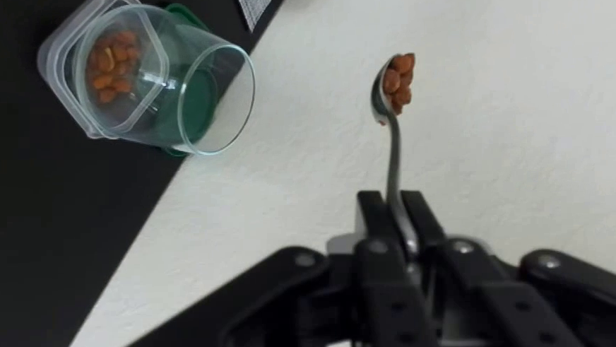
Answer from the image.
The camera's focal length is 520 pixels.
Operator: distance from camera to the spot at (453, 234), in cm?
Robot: About 42.4 cm
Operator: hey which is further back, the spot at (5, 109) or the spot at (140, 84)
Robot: The spot at (140, 84)
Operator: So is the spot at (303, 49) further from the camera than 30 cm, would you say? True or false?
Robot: True
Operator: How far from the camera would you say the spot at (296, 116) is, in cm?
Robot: About 51.4 cm
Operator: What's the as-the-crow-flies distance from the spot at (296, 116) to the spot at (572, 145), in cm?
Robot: About 24.6 cm
